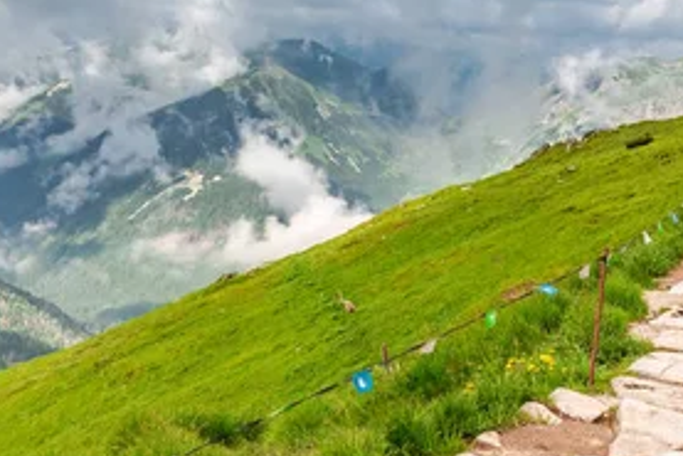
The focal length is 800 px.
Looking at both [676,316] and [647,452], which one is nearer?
[647,452]

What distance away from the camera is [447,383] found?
1263cm

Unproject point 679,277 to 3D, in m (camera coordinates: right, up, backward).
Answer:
(7.88, -1.15, -18.27)

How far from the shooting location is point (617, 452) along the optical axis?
32.5 feet

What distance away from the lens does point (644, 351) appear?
13048 mm

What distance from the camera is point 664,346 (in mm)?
13242

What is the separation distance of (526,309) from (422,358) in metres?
2.87

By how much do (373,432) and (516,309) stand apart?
20.2 feet

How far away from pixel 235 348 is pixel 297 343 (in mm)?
14021

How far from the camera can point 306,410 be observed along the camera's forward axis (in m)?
14.7

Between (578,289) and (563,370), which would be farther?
(578,289)

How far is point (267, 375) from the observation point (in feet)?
197

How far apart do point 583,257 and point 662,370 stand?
33879 mm

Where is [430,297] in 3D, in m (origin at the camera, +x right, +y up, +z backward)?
(6.60, -4.94, -59.09)

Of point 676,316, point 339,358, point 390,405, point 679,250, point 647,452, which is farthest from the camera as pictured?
point 339,358

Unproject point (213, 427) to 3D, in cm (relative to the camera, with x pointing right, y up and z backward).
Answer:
(-221, -347, -1492)

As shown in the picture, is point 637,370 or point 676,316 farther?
point 676,316

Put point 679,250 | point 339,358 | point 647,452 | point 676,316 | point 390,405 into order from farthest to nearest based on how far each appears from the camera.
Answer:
1. point 339,358
2. point 679,250
3. point 676,316
4. point 390,405
5. point 647,452

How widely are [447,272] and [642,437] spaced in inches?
2204

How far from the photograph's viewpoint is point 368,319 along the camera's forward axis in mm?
61688

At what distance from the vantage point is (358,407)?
12.5m

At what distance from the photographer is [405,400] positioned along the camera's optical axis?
40.1 feet

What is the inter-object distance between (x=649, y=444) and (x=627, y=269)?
28.1 feet
